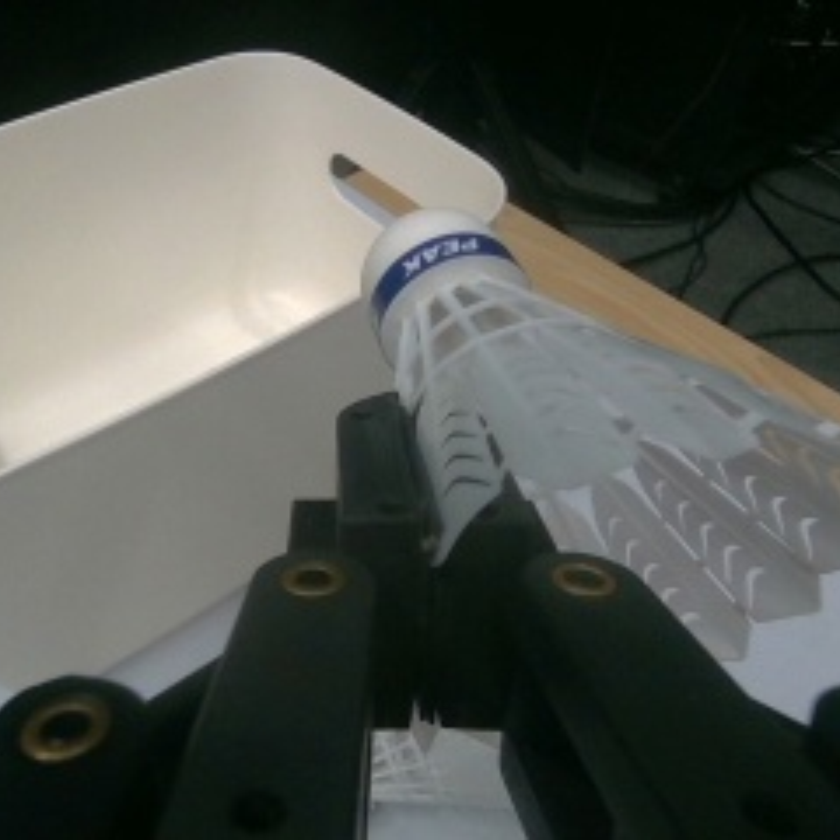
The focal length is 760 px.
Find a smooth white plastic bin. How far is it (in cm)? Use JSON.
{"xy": [57, 355], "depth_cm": 40.7}
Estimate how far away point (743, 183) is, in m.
1.657
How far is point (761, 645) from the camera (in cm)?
31.7
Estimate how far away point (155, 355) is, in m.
0.434
